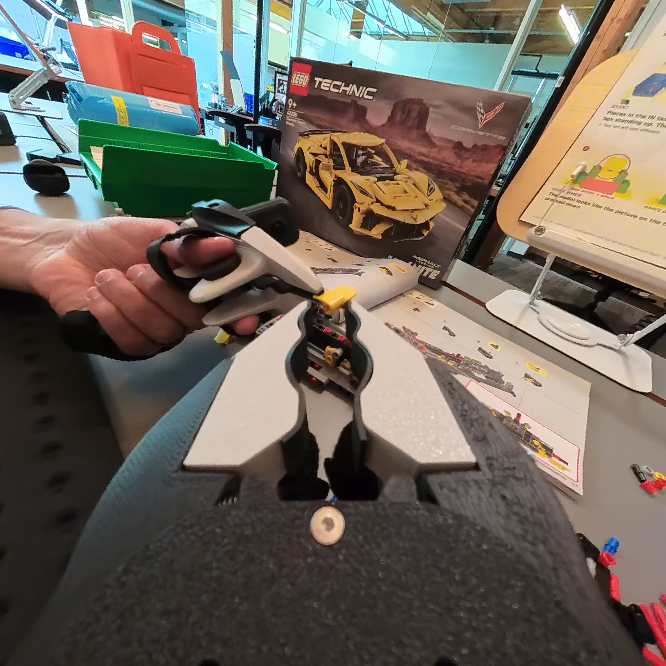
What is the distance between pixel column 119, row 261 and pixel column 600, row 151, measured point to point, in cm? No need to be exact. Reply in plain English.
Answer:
The distance from pixel column 119, row 261 to pixel column 600, row 151 is 53 cm.
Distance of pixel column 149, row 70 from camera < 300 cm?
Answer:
Yes.
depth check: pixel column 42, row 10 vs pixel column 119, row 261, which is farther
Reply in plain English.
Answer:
Between pixel column 119, row 261 and pixel column 42, row 10, the one that lies farther from the camera is pixel column 42, row 10.
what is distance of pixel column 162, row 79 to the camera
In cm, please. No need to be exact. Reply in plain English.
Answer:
The depth of pixel column 162, row 79 is 106 cm.
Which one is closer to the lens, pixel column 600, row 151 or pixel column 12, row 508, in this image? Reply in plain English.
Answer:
Of pixel column 600, row 151 and pixel column 12, row 508, the lower depth value goes to pixel column 12, row 508.
